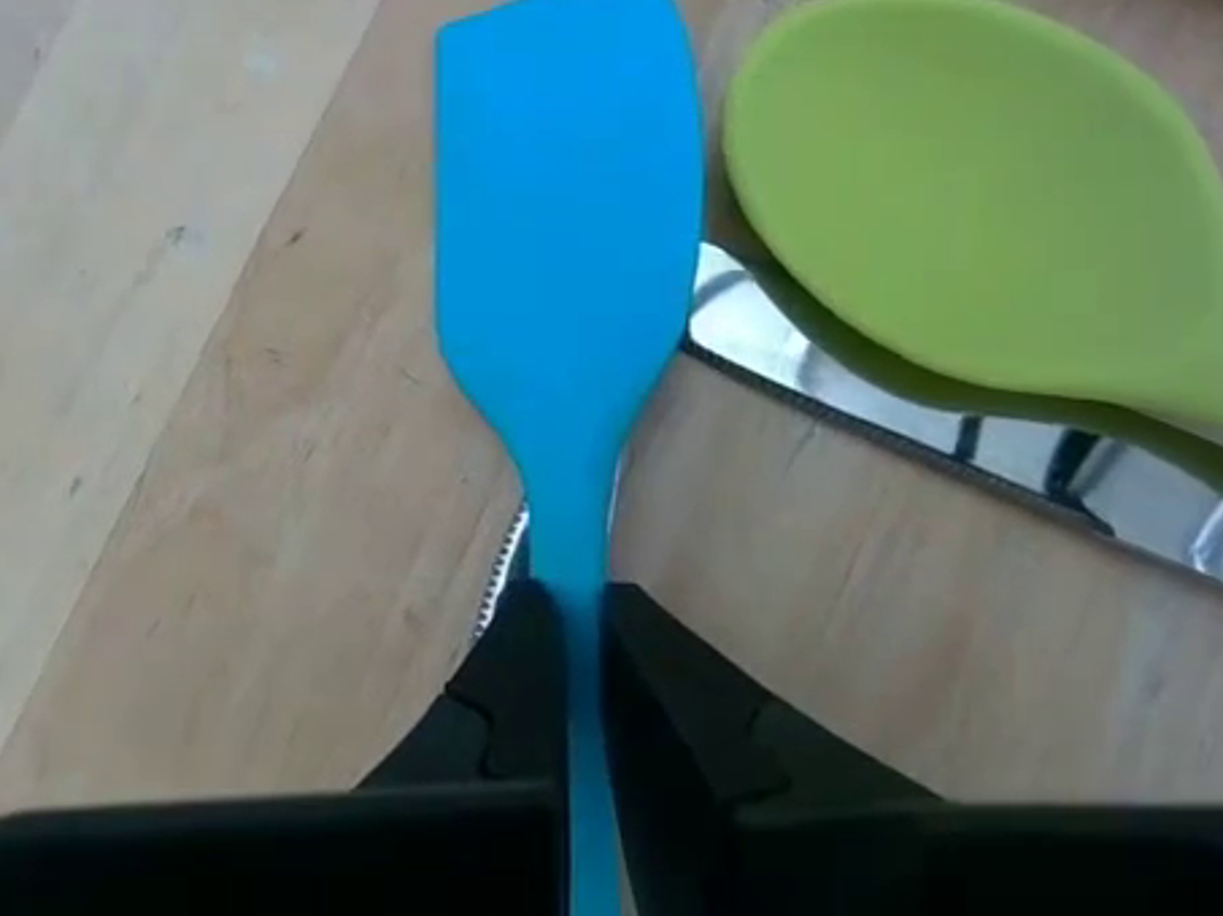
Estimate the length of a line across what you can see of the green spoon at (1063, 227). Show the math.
Physical size ~ 3.8 cm
Endpoints: (1011, 390), (1118, 58)
Size in the image = sqrt((1118 - 1011)**2 + (390 - 58)**2) = 349 px
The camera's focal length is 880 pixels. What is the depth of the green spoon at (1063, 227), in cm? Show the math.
Distance = focal length * physical size / size in the image = 880 * 3.8 / 349 = 9.6 cm
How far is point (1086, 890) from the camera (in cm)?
3.6
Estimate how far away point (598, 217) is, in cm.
10.4
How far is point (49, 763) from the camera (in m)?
0.111
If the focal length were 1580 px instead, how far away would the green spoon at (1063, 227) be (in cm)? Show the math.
Distance = focal length * physical size / size in the image = 1580 * 3.8 / 349 = 17.2 cm
